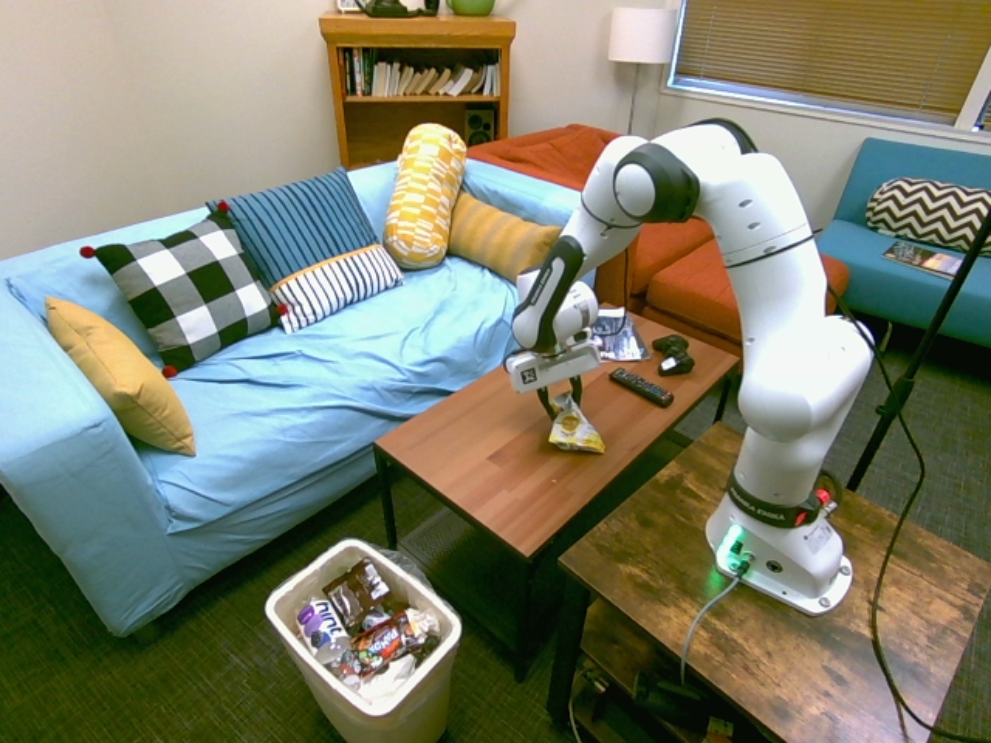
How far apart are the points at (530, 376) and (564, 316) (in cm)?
21.0
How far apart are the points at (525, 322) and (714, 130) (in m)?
0.440
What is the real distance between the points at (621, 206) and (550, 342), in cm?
28.3
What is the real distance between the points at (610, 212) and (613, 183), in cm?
4.6
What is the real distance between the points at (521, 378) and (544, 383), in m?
0.053
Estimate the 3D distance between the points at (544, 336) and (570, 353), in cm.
21.2
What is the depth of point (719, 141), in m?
0.804
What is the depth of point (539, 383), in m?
1.298
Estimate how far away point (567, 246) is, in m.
0.987
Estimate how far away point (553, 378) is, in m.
1.302
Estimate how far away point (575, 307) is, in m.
1.133
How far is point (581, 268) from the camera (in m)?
0.996
